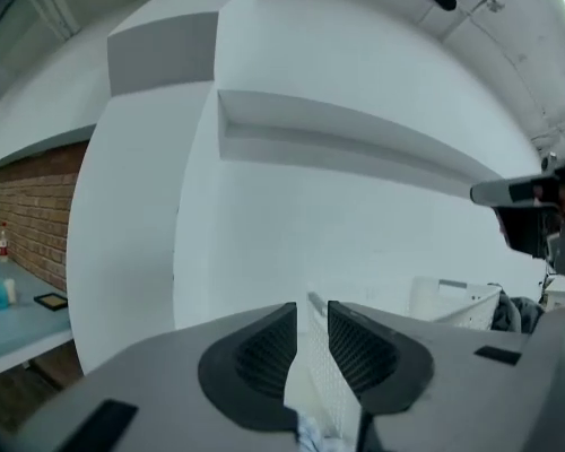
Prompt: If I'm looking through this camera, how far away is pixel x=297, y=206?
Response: Around 0.417 m

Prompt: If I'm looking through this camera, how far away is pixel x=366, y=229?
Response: Around 0.409 m

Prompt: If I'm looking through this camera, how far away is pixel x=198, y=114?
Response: Around 0.355 m

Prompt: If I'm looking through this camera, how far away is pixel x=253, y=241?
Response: Around 0.403 m

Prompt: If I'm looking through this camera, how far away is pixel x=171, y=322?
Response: Around 0.285 m

